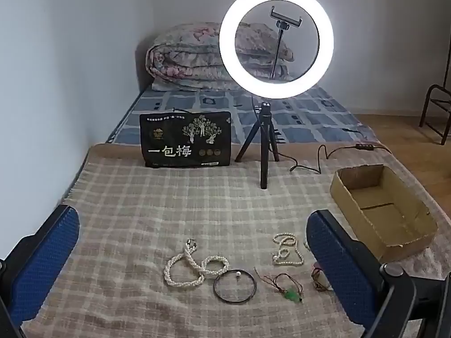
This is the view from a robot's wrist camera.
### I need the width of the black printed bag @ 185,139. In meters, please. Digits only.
0.150

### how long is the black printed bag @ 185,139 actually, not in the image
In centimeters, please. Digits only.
23.7

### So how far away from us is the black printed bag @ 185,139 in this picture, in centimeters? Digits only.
70.5

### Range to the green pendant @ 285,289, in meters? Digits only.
0.379

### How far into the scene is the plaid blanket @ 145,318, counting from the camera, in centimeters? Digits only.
34.2

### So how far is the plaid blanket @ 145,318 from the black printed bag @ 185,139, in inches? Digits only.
17.8

